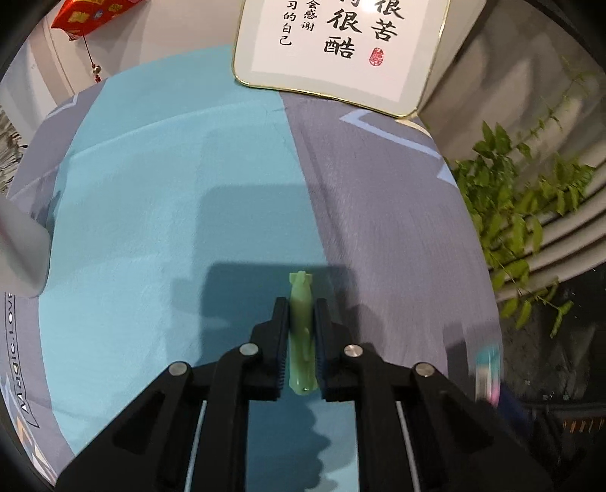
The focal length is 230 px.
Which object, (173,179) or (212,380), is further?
(173,179)

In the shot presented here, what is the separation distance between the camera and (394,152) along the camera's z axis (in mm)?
185

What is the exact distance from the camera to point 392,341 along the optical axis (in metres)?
0.131

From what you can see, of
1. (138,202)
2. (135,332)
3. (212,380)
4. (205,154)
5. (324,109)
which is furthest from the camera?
(324,109)

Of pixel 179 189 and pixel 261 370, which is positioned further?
pixel 179 189

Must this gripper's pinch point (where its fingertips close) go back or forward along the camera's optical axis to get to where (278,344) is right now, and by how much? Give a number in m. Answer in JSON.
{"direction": "back", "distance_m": 0.046}

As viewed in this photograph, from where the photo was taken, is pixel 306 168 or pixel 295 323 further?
pixel 306 168

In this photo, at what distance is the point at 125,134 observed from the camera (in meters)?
0.153

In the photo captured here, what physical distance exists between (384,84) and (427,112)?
686 millimetres

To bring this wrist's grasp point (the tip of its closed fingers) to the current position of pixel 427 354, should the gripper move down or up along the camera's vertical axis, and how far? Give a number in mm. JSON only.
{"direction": "down", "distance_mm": 38}

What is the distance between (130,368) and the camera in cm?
9.9

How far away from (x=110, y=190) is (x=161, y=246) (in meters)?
0.080

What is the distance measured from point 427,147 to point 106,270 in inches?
11.73

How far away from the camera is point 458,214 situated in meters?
0.175

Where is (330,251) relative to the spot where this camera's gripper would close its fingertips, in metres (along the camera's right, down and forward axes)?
(0.016, -0.032, 0.014)

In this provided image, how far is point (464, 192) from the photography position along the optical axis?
33.3 centimetres

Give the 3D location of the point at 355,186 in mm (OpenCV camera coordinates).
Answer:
(37, -45, 165)

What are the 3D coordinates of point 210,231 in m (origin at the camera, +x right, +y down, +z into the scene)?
(-0.059, -0.010, 0.137)

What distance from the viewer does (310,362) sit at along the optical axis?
4.30 inches

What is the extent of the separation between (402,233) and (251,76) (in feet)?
0.659

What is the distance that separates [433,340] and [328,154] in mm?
158

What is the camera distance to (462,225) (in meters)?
0.172

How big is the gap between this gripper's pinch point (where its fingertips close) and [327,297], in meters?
0.015

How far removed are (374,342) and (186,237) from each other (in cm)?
13.4

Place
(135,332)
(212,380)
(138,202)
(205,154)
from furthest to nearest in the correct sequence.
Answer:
(205,154), (138,202), (135,332), (212,380)

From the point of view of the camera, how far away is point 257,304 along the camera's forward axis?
5.02 inches

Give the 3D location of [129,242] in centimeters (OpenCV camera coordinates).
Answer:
(-11.9, -0.4, 12.6)
